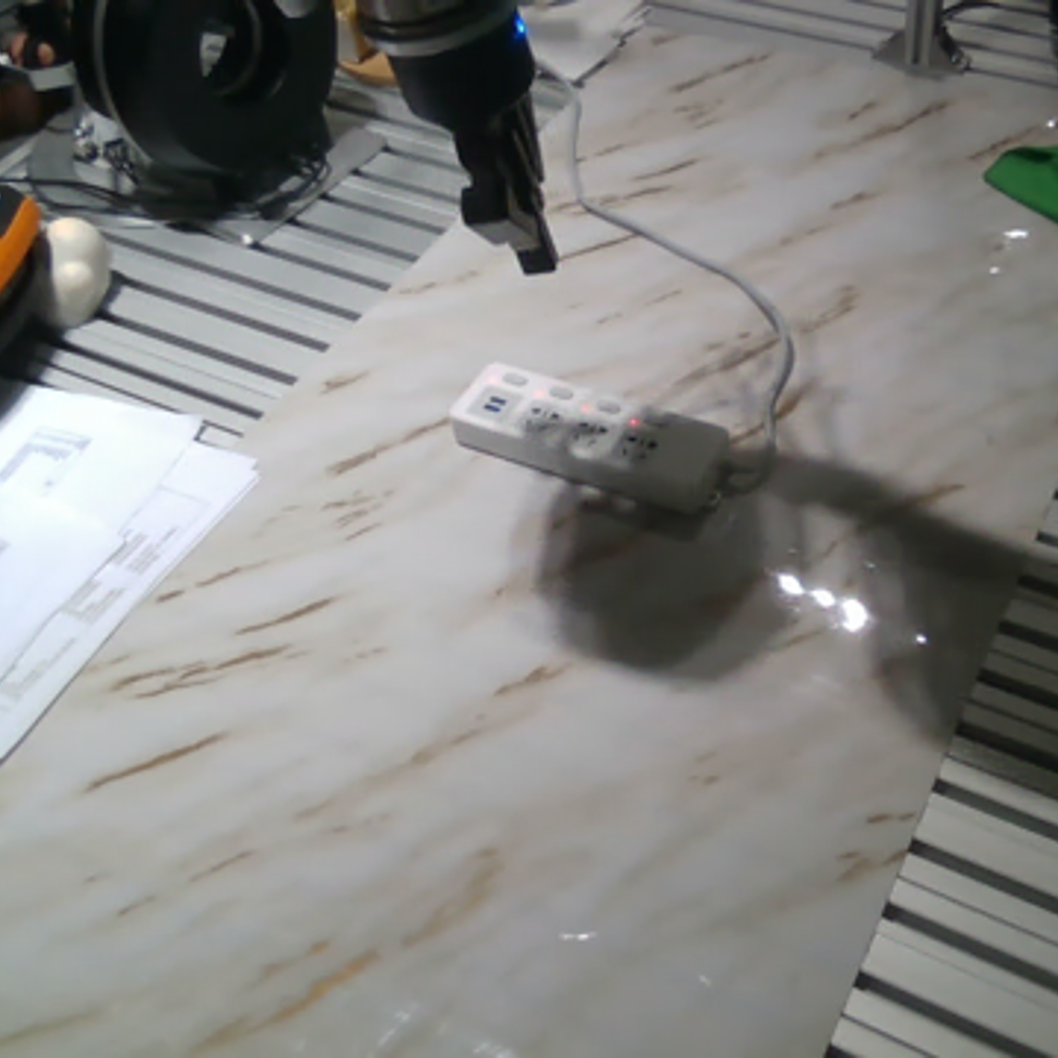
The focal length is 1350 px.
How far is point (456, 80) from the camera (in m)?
0.713
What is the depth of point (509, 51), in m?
0.720
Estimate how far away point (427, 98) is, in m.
0.724
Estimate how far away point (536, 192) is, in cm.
82.0
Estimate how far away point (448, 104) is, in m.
0.723
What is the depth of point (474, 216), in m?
0.750
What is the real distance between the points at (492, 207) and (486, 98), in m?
0.057
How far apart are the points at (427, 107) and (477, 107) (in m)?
0.028
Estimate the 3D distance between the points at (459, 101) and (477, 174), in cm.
4.1
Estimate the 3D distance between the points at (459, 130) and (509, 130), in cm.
3.5
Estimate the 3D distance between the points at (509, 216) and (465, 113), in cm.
6.0
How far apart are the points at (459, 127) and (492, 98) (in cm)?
2.5
